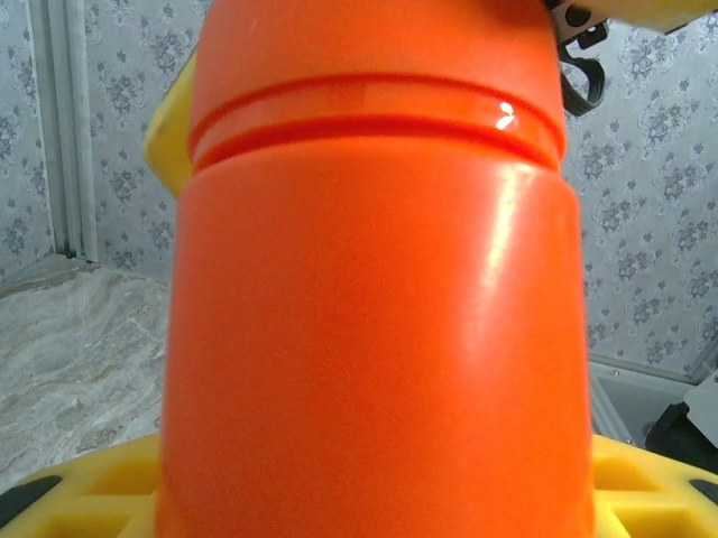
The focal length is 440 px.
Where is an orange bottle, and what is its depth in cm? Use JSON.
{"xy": [377, 369], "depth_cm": 4.6}
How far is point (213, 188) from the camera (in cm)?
5.3
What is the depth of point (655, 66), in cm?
52.6
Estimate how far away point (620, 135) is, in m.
0.564
